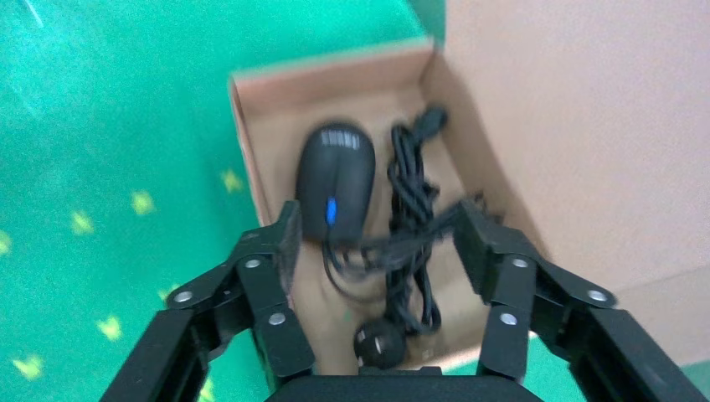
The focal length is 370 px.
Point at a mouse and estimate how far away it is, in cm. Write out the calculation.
Location: (336, 165)
Edges: (326, 240), (342, 122)
Apparent span = √((342 - 326)² + (240 - 122)²) = 119 px
Actual span ≈ 9.9 cm
Distance from the camera = focal length · actual span / apparent span = 370 · 9.9 / 119 = 30.8 cm
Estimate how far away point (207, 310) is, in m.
0.098
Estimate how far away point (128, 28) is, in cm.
35.6
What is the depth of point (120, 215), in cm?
29.0
